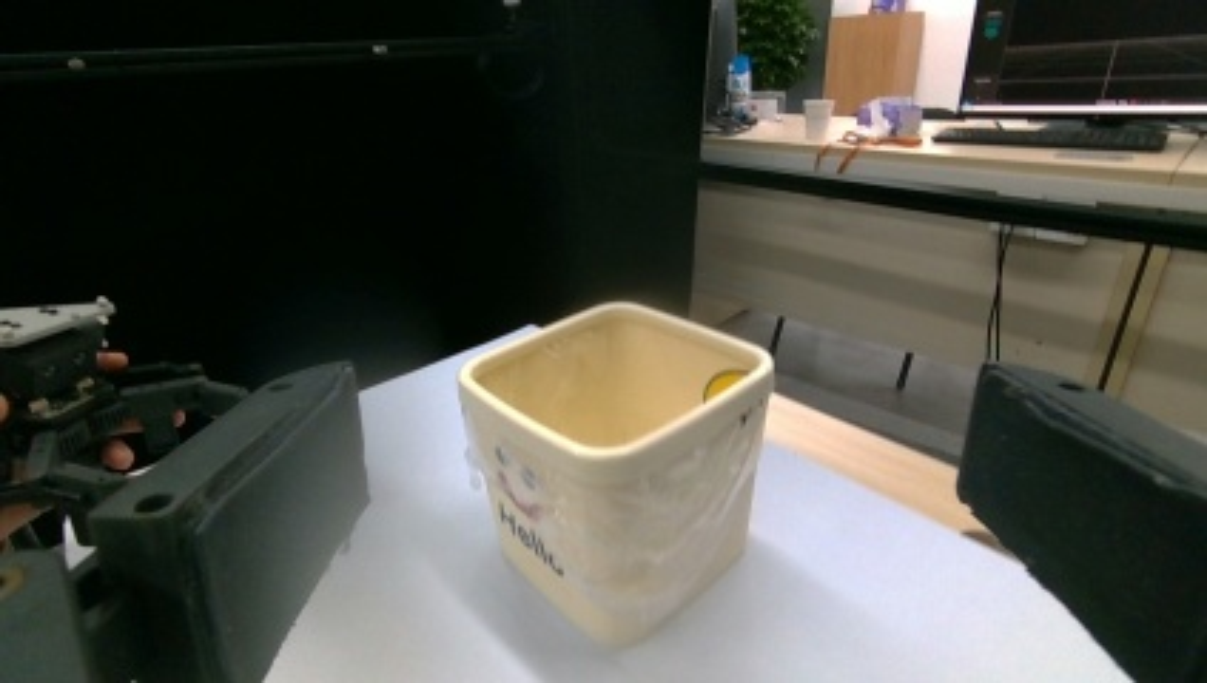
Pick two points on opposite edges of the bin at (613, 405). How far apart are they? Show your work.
Physical size ≈ 18.9 cm
Edge pixels: (493, 517), (764, 421)
Size in pixels = √((764 - 493)² + (517 - 421)²) = 288 px
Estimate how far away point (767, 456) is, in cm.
53.2
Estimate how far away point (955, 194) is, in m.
1.035
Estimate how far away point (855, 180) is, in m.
1.163
